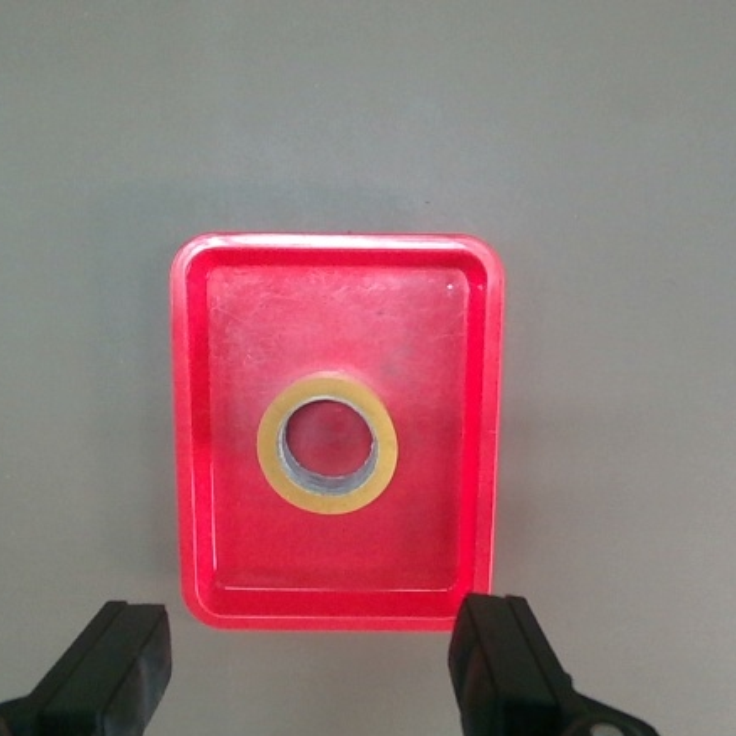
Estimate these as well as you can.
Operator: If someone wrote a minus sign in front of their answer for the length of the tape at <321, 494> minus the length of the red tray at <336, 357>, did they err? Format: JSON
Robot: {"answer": "no"}
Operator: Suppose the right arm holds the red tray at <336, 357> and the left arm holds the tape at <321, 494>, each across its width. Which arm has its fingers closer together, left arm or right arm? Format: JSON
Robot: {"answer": "left arm"}
